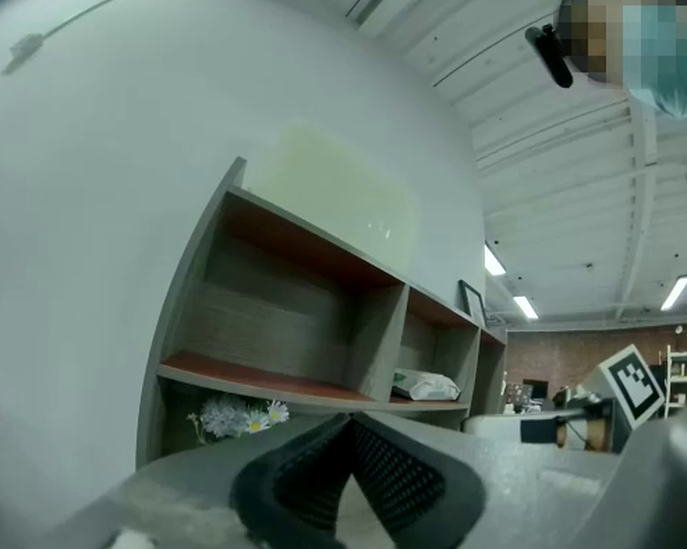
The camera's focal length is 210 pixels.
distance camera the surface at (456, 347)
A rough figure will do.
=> About 515 mm.
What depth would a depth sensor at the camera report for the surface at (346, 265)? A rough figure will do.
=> Roughly 348 mm.
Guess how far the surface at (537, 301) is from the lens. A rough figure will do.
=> I'd say 3371 mm.
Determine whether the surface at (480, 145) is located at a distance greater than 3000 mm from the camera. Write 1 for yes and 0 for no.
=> 0
